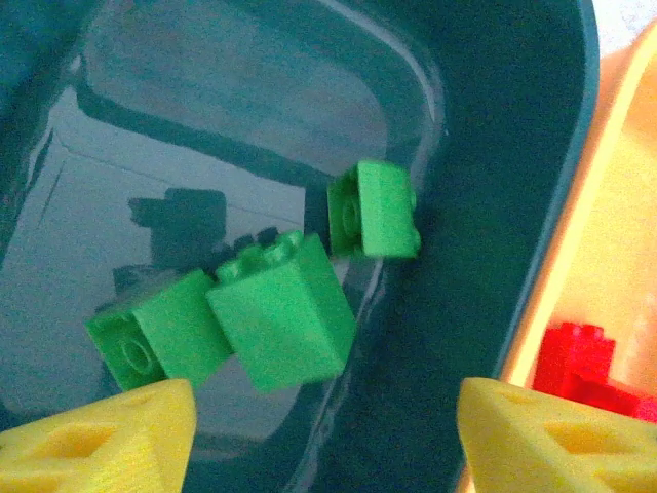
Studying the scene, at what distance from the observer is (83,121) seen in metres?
0.134

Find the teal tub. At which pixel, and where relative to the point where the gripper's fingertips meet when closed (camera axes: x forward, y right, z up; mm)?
(493,205), offset (44, 57, 49)

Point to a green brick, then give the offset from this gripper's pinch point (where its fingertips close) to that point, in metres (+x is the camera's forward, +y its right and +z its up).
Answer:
(282, 324), offset (0.029, -0.013, 0.012)

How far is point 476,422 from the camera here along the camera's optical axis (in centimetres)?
8.4

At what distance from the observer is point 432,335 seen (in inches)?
5.59

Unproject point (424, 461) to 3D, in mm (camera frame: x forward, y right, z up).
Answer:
(126, 32, -67)

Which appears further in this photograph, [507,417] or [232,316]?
[232,316]

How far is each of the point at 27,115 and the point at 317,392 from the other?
0.141 meters

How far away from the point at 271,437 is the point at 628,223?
0.689 feet

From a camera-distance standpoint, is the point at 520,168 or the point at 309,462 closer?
the point at 520,168

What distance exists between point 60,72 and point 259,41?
0.067 metres

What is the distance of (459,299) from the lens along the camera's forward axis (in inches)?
5.39

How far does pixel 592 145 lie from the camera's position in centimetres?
11.8

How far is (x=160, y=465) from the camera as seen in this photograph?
7.5cm

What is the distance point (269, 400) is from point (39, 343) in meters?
0.085

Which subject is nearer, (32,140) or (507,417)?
(507,417)

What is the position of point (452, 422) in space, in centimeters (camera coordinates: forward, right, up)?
(12.2, 4.0, -5.3)

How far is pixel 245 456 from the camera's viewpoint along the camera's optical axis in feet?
0.522

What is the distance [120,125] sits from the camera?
0.137 m
